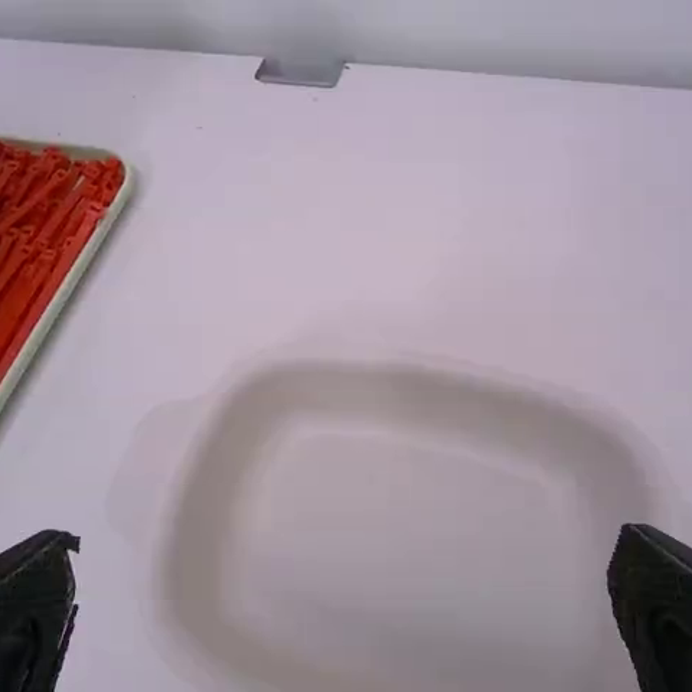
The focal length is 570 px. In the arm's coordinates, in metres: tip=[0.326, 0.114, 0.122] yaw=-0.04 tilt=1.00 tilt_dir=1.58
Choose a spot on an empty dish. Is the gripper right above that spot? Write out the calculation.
Empty dish: at (398, 521)
Spot straight below the gripper: (380, 639)
Gap right in the image ≈ 0.010 m
Gap up in the image ≈ 0.047 m
Image right, in the arm's axes = (cos(yaw), sin(yaw)) = (cos(-0.04), sin(-0.04)) = (0.999, -0.040)
Image up, in the arm's axes = (-sin(yaw), cos(yaw)) = (0.040, 0.999)
Move = gap right * image right + gap up * image up = 0.010 * (0.999, -0.040) + 0.047 * (0.040, 0.999) = (0.012, 0.047) m
Target = tip + move = (0.326, 0.114) + (0.012, 0.047) = (0.338, 0.161) m
Distance to move = sqrt(0.012^2 + 0.047^2) = 0.049 m
Lined up (within 0.02 m)? 0.049 >= 0.02, so no
